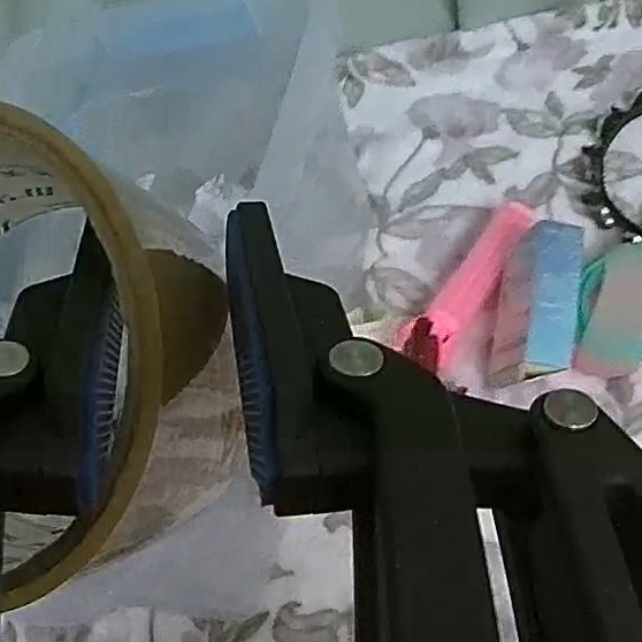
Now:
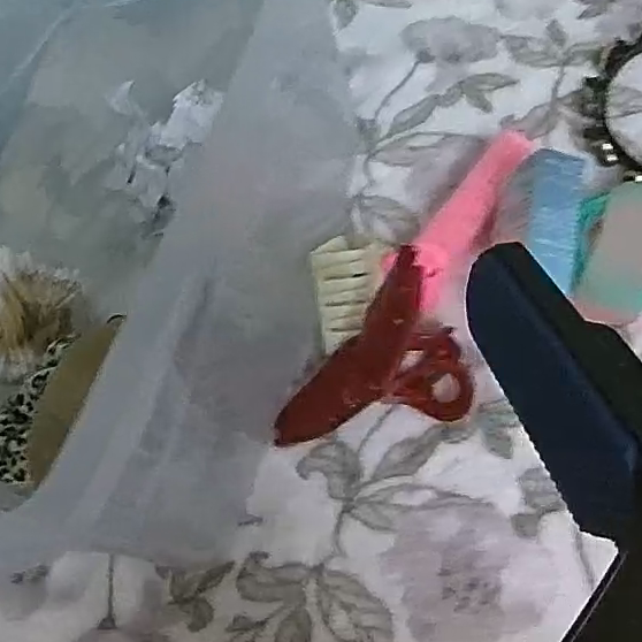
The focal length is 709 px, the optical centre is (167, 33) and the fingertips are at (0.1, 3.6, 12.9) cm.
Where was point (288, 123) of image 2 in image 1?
[308, 204]
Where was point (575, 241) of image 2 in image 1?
[577, 303]
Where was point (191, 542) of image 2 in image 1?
[223, 596]
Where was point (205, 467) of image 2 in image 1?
[236, 527]
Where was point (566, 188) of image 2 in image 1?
[566, 254]
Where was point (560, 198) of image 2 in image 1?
[561, 263]
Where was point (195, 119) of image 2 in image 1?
[214, 212]
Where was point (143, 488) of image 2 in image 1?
[179, 548]
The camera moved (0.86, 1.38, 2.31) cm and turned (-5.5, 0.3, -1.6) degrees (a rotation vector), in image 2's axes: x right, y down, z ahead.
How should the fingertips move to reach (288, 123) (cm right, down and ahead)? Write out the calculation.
Match in image 1: (308, 204)
Lens distortion: too large to triangulate
Depth ~ 29.1 cm
Right of the camera ~ 5.1 cm
Down from the camera ~ 3.8 cm
From the fingertips = (right, down, depth) - fingertips = (5.1, 3.8, 29.1) - (0.1, 3.6, 12.9) = (5.0, 0.2, 16.2) cm
Is that point where the fingertips would close? no
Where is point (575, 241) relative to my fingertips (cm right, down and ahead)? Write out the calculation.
Match in image 1: (577, 303)
Lens distortion: too large to triangulate
Depth ~ 25.7 cm
Right of the camera ~ 17.5 cm
Down from the camera ~ 8.9 cm
From the fingertips = (right, down, depth) - fingertips = (17.5, 8.9, 25.7) - (0.1, 3.6, 12.9) = (17.4, 5.3, 12.8) cm
Is that point where the fingertips would close? no
